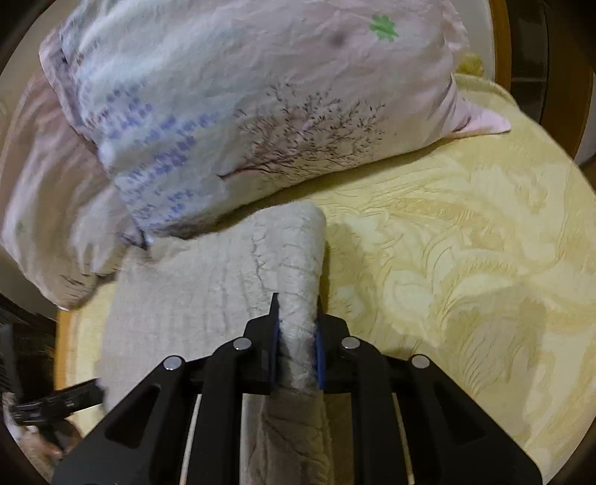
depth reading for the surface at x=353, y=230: 18.6 centimeters
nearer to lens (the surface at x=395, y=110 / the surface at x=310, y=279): the surface at x=310, y=279
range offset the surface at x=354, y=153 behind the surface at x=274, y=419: 10.0 centimeters
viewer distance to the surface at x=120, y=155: 16.1 centimeters
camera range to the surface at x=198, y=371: 7.0 centimeters
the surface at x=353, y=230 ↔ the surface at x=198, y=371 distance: 15.3 centimeters
